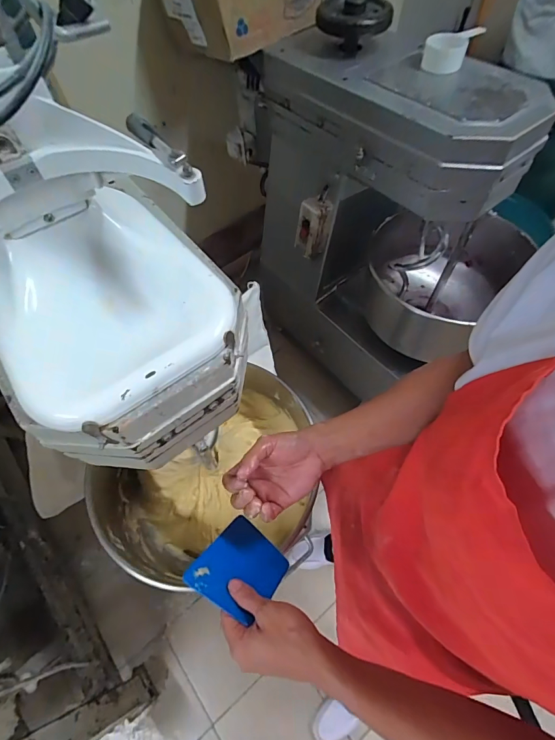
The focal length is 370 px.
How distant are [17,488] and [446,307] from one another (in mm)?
1582

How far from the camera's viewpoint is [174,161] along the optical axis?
36.5 centimetres

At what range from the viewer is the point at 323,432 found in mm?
470

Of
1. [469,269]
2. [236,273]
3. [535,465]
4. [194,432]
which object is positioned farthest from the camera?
[236,273]

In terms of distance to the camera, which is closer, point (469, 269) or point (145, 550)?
point (145, 550)

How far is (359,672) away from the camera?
0.356 m

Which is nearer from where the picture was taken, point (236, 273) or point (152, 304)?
point (152, 304)

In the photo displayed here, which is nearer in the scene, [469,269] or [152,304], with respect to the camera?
[152,304]

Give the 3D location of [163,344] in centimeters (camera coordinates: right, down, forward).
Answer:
(-13.8, -3.0, 44.8)

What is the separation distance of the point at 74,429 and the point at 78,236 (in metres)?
0.247

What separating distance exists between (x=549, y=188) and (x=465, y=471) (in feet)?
6.844

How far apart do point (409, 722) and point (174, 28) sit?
61.55 inches

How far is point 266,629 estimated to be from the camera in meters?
0.369

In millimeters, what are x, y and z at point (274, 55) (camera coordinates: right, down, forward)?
(-7, -790, 930)

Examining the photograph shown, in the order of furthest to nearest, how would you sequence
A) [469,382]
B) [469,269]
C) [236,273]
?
[236,273] → [469,269] → [469,382]

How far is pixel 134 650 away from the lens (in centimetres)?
121.5

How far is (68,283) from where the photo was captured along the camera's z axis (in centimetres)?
46.0

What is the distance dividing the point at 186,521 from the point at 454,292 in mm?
1064

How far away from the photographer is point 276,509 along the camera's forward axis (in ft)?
1.467

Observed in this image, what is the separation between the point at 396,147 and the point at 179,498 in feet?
2.906

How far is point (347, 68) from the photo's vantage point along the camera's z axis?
2.703ft

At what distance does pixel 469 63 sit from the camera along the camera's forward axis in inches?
31.26

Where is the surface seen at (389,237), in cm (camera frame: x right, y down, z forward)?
(35.3, -41.7, 116.8)
